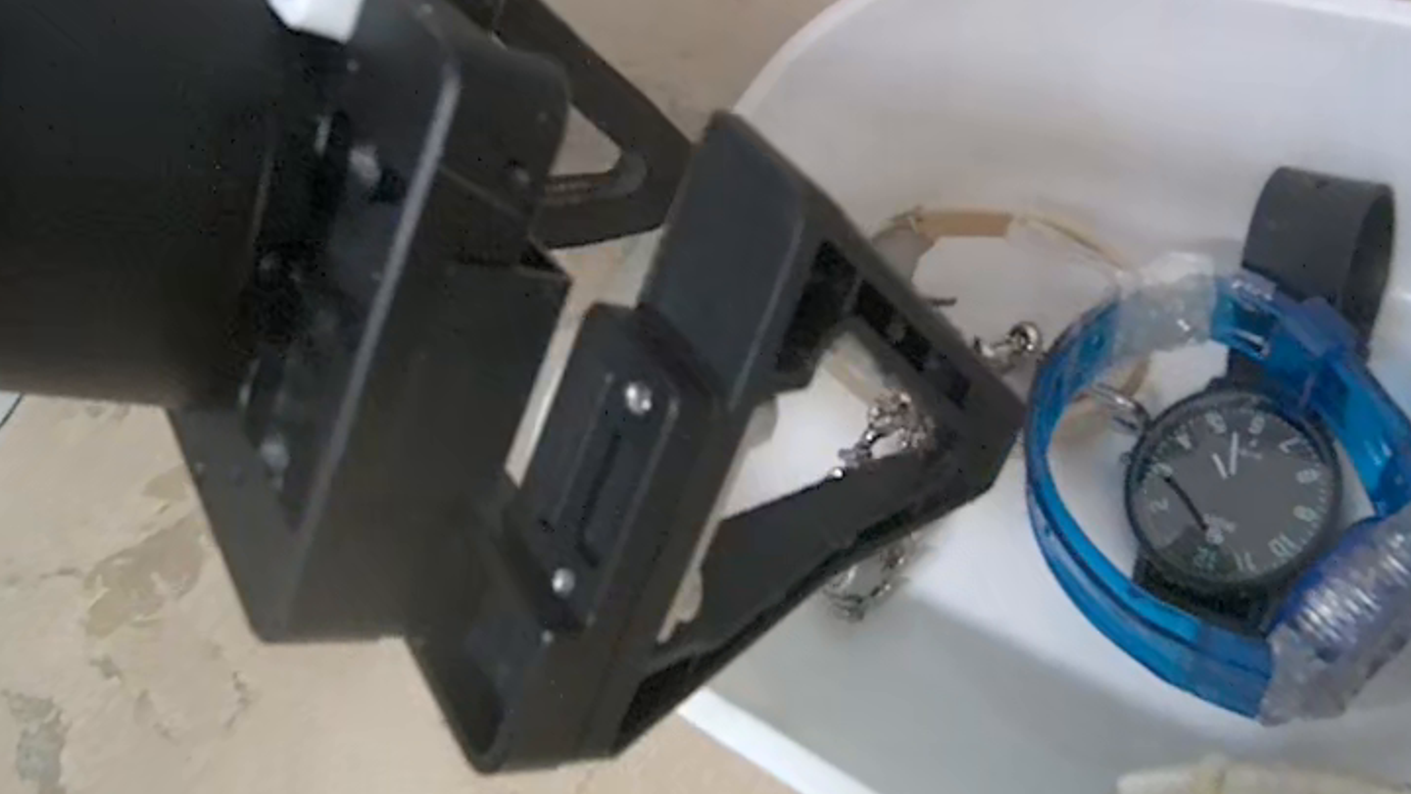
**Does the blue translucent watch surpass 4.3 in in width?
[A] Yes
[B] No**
B

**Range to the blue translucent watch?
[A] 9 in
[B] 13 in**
A

